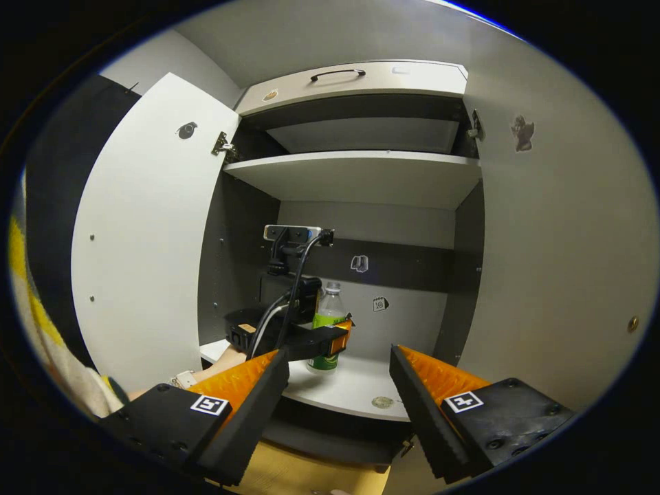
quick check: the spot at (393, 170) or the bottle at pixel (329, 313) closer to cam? the spot at (393, 170)
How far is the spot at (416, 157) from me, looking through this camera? 13.5 cm
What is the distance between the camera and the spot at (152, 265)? 13.8 cm
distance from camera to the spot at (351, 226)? 26.8 cm
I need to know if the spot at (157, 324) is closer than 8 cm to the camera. nope
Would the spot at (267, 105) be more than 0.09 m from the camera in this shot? yep
